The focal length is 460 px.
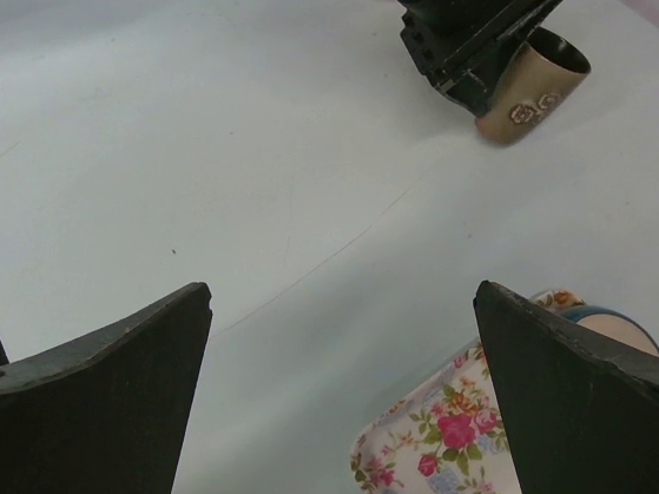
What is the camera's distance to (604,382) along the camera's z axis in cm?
7.6

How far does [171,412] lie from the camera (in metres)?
0.118

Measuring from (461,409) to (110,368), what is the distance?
0.931 ft

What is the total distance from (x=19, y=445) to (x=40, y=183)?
0.408 metres

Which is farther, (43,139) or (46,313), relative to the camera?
(43,139)

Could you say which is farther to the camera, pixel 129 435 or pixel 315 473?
pixel 315 473

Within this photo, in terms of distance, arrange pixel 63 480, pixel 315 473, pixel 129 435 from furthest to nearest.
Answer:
1. pixel 315 473
2. pixel 129 435
3. pixel 63 480

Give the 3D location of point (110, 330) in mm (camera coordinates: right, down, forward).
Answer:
(-49, 19, 104)

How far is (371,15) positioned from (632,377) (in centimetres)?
50.5

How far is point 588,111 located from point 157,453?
0.480m

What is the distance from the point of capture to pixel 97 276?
14.50 inches

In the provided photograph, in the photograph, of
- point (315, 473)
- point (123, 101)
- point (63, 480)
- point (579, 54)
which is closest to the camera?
point (63, 480)

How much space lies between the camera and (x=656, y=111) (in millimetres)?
440

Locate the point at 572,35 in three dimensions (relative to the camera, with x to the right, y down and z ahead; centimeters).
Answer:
(26.5, -23.0, 48.6)

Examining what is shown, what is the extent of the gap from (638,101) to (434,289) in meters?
0.301

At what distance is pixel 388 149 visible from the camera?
0.420 meters

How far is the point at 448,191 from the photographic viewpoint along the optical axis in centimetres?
40.1

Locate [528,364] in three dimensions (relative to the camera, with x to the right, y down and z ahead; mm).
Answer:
(47, 28, 107)

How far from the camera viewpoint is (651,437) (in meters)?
0.064

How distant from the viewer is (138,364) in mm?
100

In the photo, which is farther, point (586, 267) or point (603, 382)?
point (586, 267)

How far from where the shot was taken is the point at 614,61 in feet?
1.540

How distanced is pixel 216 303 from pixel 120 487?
269 mm
